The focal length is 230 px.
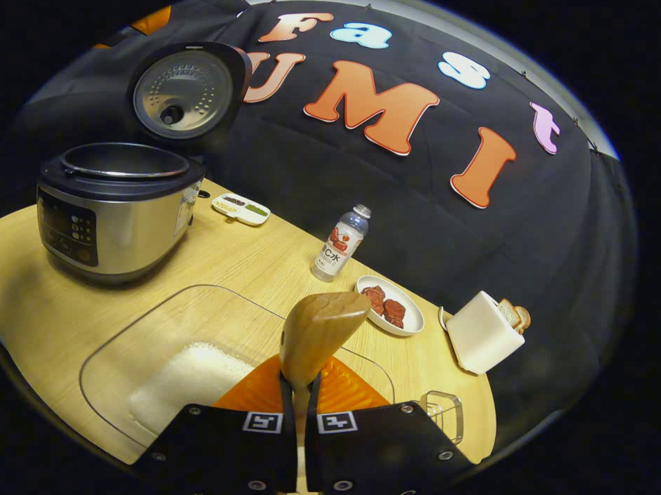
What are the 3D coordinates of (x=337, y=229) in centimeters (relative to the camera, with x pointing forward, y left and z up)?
(46.3, -1.6, 4.2)

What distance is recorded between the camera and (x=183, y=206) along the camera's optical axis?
23.0cm

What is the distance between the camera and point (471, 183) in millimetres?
610

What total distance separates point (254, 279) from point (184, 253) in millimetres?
138

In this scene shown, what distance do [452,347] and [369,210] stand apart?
45.7 cm

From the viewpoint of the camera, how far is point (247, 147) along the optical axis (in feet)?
2.270

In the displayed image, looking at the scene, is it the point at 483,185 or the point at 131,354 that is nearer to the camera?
the point at 131,354

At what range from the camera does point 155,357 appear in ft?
0.505

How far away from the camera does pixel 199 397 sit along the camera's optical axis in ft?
0.470

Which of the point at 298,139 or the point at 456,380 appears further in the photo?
the point at 298,139

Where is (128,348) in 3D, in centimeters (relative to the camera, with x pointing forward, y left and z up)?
(13.8, 20.3, -12.0)

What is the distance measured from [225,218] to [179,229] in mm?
305

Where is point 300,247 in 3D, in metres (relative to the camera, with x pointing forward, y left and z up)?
(0.600, 0.079, 0.000)

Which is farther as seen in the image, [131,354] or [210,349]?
[210,349]

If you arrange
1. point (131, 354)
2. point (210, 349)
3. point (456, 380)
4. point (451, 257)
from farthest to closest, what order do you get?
point (451, 257) → point (456, 380) → point (210, 349) → point (131, 354)

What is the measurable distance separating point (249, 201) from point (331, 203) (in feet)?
0.847

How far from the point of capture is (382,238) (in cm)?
73.4

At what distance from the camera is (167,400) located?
0.119m

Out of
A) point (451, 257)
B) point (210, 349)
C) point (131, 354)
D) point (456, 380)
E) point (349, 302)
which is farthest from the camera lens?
point (451, 257)

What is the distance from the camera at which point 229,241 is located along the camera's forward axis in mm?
452

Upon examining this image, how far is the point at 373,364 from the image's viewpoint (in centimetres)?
32.0

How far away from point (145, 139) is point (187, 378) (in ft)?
1.313

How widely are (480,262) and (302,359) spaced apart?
2.701ft
